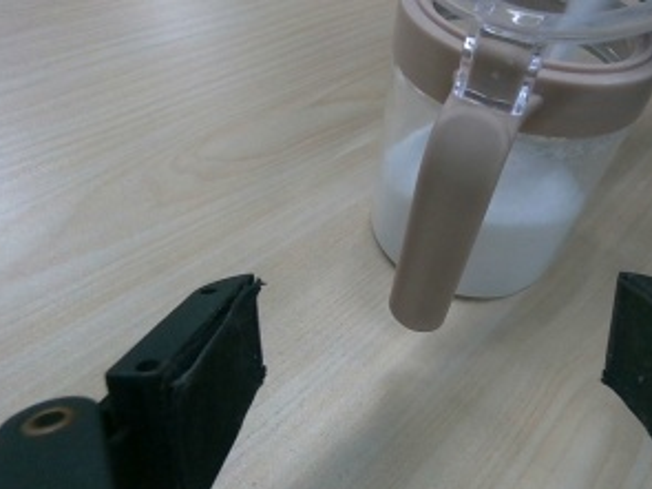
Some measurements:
### From where this photo was taken, how far away is the jug, in inches?
4 inches.

### What's the distance from my viewpoint to the brown handle, in inches?
4 inches.

